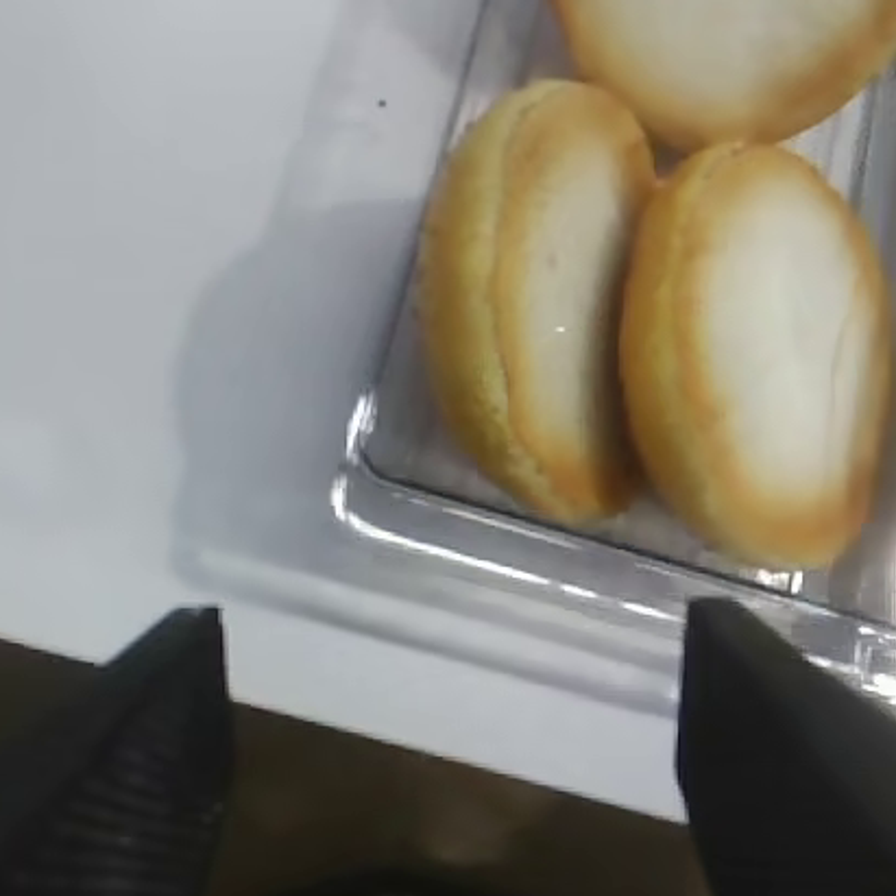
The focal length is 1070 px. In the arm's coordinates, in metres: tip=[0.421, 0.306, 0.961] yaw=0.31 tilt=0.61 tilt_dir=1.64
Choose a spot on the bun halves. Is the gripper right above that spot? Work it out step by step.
Bun halves: pixel (659, 328)
Where the gripper would land: (352, 715)
Gap right in the picture ~ 0.054 m
Gap up in the picture ~ 0.074 m
Picture right, in the arm's axes = (cos(yaw), sin(yaw)) = (cos(0.31), sin(0.31)) = (0.952, 0.305)
Picture up, in the arm's axes = (-sin(yaw), cos(yaw)) = (-0.305, 0.952)
Move = gap right * picture right + gap up * picture up = 0.054 * (0.952, 0.305) + 0.074 * (-0.305, 0.952) = (0.029, 0.087) m
Goal = tip + move = (0.421, 0.306) + (0.029, 0.087) = (0.450, 0.393) m
Distance to move = sqrt(0.029**2 + 0.087**2) = 0.092 m
Lined up (within 0.02 m)? 0.092 >= 0.02, so no
